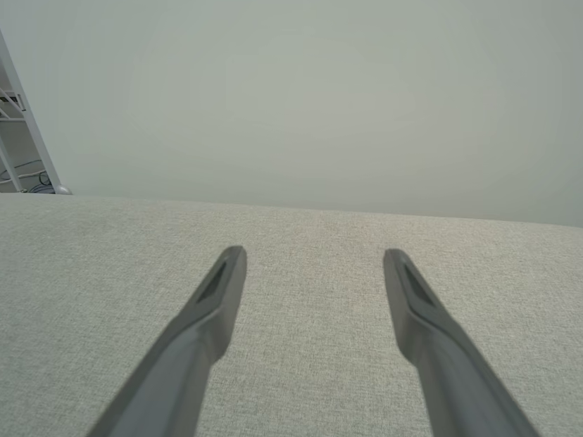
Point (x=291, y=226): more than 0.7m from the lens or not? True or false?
False.
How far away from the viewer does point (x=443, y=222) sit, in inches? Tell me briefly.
Point (x=443, y=222) lies at roughly 17.1in from the camera.
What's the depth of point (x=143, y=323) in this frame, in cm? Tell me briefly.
The camera is separated from point (x=143, y=323) by 28.5cm.
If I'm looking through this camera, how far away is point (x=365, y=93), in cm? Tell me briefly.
The depth of point (x=365, y=93) is 58.2cm.
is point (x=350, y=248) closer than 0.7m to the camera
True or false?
True.
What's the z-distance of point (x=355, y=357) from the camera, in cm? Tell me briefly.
The estimated depth of point (x=355, y=357) from the camera is 25.1cm.
